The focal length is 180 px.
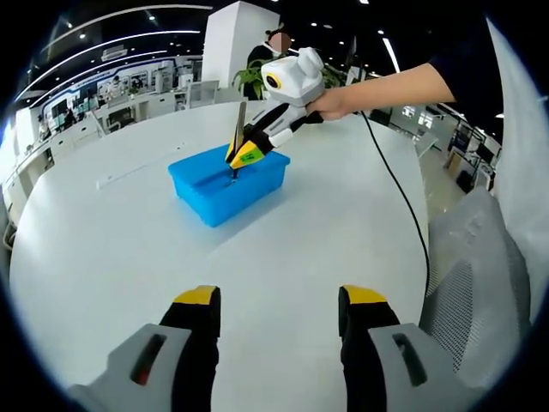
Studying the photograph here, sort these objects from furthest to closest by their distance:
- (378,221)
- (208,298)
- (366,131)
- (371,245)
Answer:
1. (366,131)
2. (378,221)
3. (371,245)
4. (208,298)

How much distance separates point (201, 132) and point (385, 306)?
1.996 feet

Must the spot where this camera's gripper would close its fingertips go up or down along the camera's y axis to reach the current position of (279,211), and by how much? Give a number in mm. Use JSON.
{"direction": "up", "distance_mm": 52}

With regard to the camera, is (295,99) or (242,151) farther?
(242,151)

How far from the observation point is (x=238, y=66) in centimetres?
235.6

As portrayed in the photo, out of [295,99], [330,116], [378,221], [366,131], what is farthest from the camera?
[366,131]

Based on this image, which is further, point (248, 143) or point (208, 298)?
point (248, 143)

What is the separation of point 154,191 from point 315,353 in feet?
1.08

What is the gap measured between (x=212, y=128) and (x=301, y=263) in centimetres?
54.8

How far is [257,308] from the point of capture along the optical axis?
0.15 m

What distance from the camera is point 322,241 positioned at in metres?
0.23

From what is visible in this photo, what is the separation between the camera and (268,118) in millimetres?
255

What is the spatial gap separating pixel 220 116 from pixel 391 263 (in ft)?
2.63

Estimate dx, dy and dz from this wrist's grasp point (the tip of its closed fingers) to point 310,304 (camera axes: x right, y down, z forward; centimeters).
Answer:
(2.9, 4.1, 4.9)

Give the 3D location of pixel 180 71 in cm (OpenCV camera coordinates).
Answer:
(-297.1, -410.5, 374.7)

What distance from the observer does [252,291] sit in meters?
0.17

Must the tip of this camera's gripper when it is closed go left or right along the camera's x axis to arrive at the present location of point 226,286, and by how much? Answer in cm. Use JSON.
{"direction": "left", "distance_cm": 5.7}

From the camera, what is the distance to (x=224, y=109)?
2.758 feet

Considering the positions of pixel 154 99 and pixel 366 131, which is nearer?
pixel 366 131

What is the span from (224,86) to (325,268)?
10.864 ft

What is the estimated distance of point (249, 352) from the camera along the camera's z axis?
120 millimetres

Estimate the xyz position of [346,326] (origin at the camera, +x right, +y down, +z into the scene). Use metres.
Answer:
(0.035, 0.061, 0.074)

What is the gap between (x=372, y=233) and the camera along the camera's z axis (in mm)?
257

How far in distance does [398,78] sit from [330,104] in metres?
0.13

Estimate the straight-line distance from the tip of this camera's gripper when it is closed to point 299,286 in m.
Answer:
0.07

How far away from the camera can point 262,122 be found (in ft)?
0.84

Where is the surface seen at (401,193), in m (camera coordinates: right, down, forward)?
(0.305, -0.033, 0.377)
